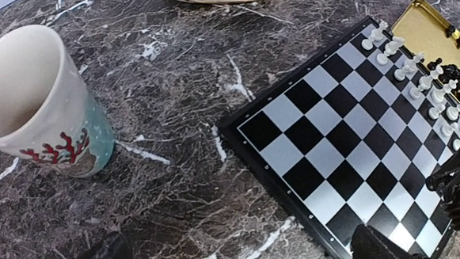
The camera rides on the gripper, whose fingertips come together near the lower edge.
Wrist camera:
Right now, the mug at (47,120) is 13.5 centimeters from the gripper tips.
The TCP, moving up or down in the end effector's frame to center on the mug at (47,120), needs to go 2.1 centimeters up.
